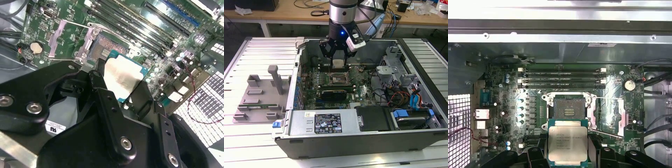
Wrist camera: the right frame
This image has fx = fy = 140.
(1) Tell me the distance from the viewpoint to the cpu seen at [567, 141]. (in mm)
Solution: 146mm
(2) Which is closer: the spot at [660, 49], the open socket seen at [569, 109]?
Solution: The spot at [660, 49]
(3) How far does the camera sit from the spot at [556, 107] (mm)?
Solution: 259mm
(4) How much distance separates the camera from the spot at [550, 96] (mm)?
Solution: 258mm
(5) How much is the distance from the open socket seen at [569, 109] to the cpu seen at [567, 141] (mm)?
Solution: 115mm
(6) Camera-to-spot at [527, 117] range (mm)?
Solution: 260mm
